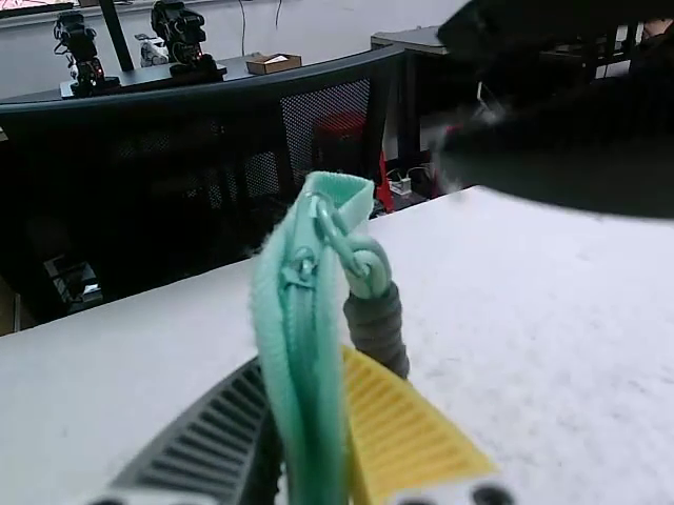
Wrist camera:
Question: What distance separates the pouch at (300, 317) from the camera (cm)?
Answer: 10.5 cm

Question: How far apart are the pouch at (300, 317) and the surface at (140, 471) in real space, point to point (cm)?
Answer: 4.2 cm

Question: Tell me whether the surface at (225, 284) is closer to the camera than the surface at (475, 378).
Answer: Nope

